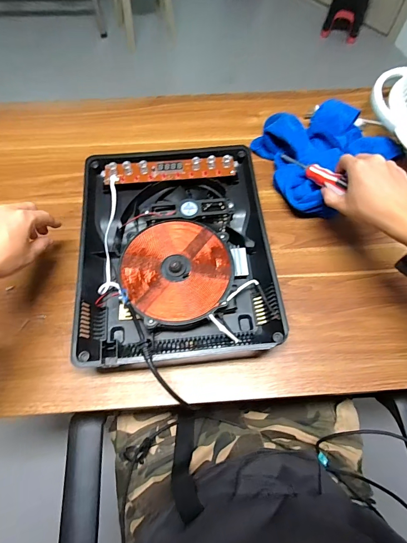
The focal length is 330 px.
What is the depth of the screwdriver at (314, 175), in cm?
53.5
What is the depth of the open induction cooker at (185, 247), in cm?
49.5
